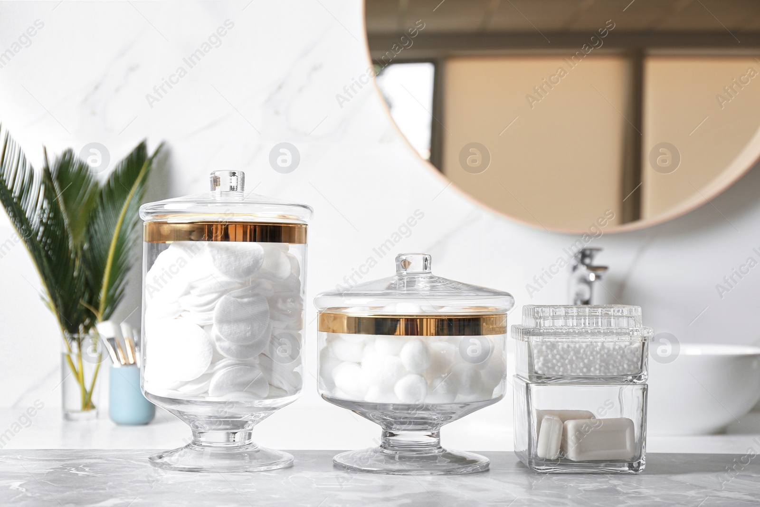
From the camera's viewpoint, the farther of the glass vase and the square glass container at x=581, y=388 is the glass vase.
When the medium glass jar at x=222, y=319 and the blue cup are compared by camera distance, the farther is the blue cup.
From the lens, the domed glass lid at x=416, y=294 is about 1.1m away.
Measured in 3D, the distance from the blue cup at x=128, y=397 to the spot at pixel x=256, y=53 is 0.6m.
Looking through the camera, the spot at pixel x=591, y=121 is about 1.7m away.
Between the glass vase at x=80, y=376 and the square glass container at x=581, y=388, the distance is 0.8m.
